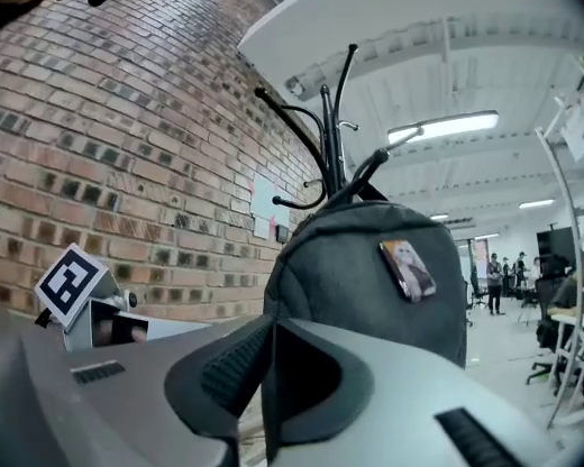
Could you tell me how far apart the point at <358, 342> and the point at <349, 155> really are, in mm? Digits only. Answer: 2794
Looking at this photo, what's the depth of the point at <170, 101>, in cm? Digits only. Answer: 44.4
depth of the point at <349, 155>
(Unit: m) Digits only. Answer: 2.418
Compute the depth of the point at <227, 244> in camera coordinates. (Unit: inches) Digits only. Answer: 24.9
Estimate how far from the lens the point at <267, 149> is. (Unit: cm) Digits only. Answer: 89.4
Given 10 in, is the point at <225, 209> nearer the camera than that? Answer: no
